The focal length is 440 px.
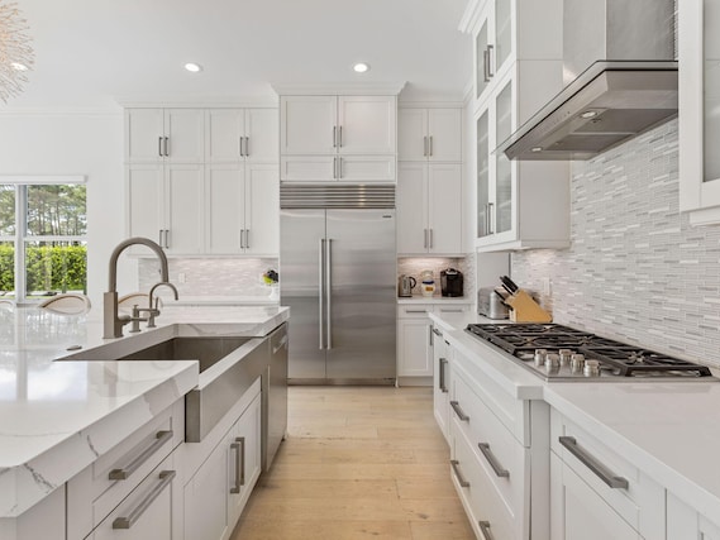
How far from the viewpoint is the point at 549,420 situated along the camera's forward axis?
4.00 feet

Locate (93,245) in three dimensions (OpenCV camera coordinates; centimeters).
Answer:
(-293, -27, 483)

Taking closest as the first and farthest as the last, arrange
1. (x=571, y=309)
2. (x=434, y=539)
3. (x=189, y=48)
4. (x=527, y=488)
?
1. (x=527, y=488)
2. (x=434, y=539)
3. (x=571, y=309)
4. (x=189, y=48)

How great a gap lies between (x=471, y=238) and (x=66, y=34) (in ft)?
12.5

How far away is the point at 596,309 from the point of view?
80.7 inches

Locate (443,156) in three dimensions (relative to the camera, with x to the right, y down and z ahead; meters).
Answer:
(0.85, -1.16, 4.46)

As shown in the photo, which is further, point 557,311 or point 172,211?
point 172,211

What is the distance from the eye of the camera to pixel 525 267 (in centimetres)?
295

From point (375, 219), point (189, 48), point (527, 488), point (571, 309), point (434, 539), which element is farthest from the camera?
point (375, 219)

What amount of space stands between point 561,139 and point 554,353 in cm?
92

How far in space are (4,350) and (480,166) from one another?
103 inches

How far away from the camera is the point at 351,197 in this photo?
13.9 feet

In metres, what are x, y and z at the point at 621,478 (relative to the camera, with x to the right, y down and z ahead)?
(0.52, 0.41, 0.86)

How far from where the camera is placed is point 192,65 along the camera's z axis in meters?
3.81

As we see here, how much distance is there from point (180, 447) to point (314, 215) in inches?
125

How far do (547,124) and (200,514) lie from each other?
1.76 meters

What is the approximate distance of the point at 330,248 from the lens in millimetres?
4220

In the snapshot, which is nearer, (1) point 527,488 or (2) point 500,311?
(1) point 527,488

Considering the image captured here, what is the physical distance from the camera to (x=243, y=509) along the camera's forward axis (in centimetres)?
206

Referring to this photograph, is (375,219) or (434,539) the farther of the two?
(375,219)

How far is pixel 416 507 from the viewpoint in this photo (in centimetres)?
217

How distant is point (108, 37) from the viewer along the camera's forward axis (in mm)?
3362

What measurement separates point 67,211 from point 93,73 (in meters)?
1.69
